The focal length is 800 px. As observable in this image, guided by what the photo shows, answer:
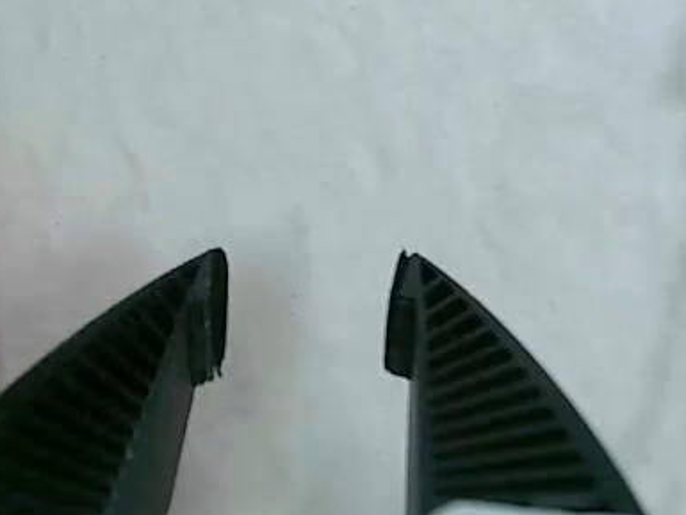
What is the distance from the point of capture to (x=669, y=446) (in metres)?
0.167

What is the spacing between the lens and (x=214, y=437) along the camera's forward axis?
0.565 ft

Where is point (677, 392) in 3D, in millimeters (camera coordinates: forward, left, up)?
(169, -66, -26)

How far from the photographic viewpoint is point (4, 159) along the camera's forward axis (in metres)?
0.187

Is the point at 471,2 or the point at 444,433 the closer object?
the point at 444,433

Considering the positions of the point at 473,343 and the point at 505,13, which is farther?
the point at 505,13

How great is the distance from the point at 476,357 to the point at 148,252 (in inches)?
3.76

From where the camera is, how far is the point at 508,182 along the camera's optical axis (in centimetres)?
17.8

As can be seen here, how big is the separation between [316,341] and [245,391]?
0.061 feet

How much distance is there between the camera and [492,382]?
0.338 ft

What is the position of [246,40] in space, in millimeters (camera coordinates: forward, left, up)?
(189, 23, 52)

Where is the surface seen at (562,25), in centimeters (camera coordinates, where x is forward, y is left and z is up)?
(18.4, -5.0, 5.3)

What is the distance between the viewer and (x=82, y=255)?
18.1 cm

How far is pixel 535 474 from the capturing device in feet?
0.289

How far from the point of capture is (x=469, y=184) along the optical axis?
17.9 centimetres

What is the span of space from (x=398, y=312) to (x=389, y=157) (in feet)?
0.206

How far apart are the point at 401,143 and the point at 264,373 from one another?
5.9 cm

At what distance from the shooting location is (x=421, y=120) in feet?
0.598

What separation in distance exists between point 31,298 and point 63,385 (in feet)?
0.275

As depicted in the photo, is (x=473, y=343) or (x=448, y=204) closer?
(x=473, y=343)

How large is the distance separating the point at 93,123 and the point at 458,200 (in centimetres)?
8.8
